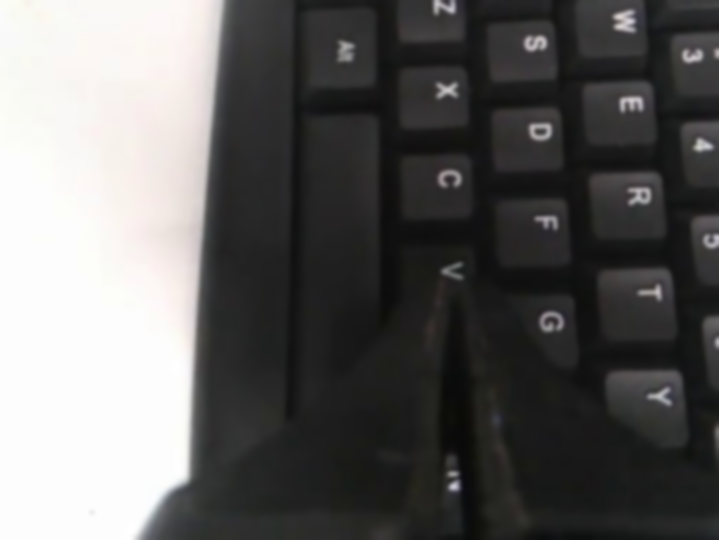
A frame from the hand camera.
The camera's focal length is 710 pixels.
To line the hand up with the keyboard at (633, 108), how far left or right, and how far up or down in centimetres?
3.8 cm to the right, 3.3 cm up

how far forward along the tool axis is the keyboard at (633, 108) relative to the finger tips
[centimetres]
4.1 cm

